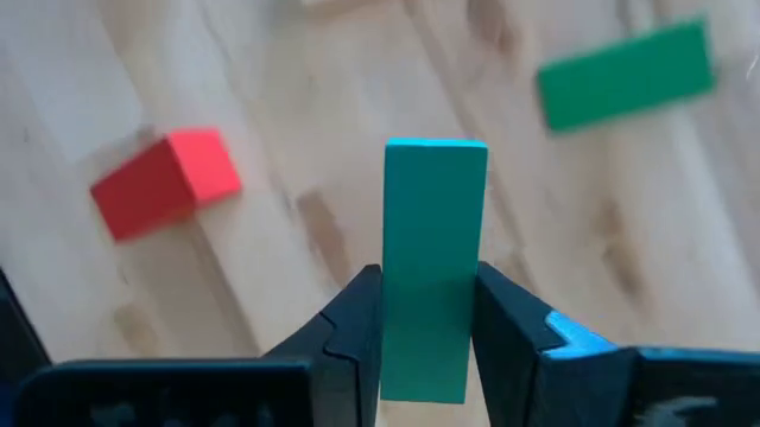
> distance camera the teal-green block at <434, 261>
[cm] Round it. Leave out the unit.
10
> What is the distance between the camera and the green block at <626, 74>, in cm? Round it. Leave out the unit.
16
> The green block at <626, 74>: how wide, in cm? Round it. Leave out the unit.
3
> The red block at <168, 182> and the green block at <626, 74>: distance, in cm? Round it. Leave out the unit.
19
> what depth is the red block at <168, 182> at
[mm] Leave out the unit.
155
